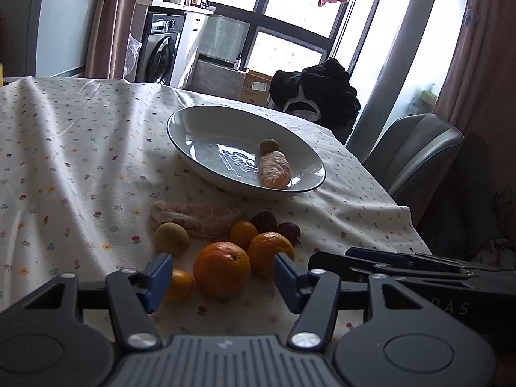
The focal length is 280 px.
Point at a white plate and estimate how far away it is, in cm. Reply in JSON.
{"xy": [218, 140], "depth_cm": 38.4}
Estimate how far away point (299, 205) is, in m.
0.326
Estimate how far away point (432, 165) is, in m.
0.795
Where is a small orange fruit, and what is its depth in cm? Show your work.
Pixel: (222, 266)
Endpoints: (209, 295), (234, 243)
Apparent span = √((234 - 209)² + (295 - 243)²) = 58 px
Physical span ≈ 4.2 cm
Distance from the camera = focal length × physical span / apparent span = 280 × 4.2 / 58 = 20.3 cm
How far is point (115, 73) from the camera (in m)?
1.212
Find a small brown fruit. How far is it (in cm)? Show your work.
Pixel: (293, 230)
Endpoints: (281, 223), (300, 240)
Apparent span = √((300 - 281)² + (240 - 223)²) = 25 px
Physical span ≈ 2.4 cm
Distance from the camera = focal length × physical span / apparent span = 280 × 2.4 / 25 = 26.9 cm
